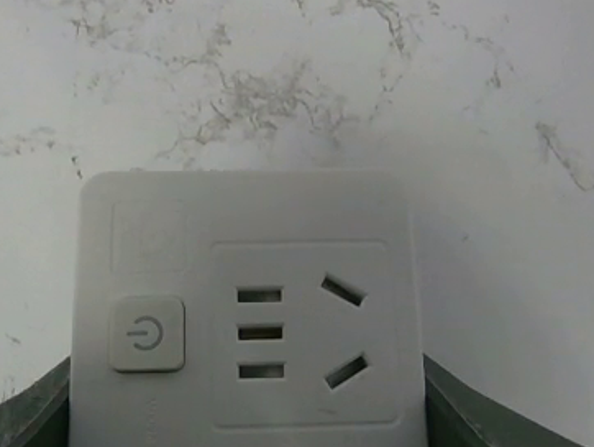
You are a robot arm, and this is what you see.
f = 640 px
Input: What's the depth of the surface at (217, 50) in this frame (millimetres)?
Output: 208 mm or so.
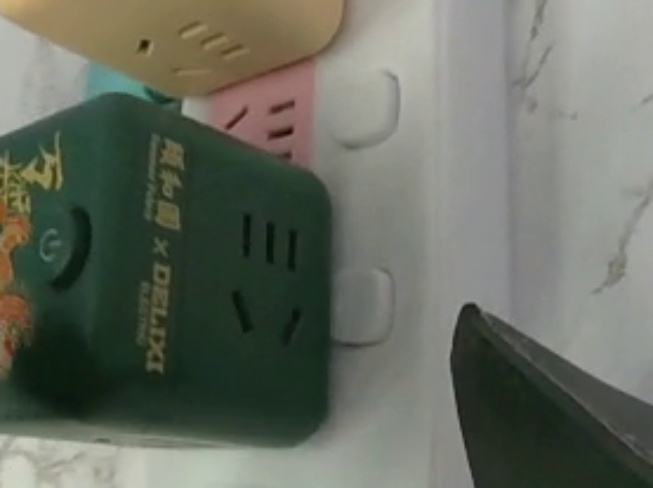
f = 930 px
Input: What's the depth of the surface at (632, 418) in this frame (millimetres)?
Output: 103 mm or so.
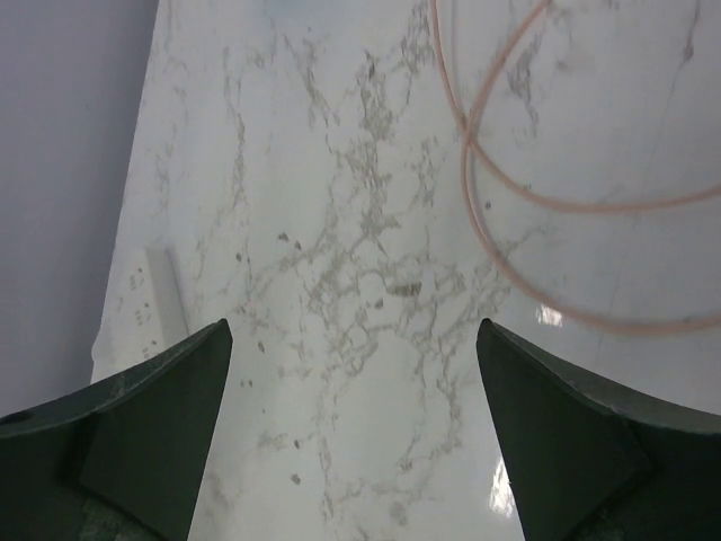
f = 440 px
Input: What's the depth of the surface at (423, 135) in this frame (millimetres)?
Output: 274 mm or so.
